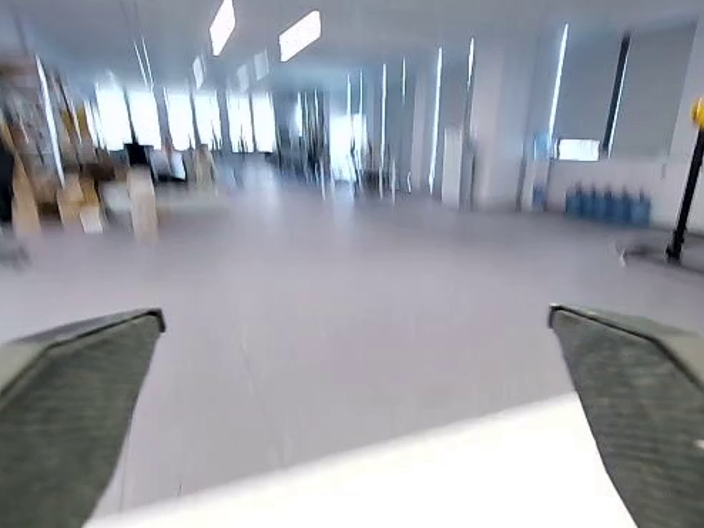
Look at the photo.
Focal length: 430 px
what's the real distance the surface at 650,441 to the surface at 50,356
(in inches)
3.6

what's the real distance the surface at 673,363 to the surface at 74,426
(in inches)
3.6

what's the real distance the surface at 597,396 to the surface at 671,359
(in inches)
0.8

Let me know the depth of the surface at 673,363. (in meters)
0.058

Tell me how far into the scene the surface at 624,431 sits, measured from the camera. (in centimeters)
6.6

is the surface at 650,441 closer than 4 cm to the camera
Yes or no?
no

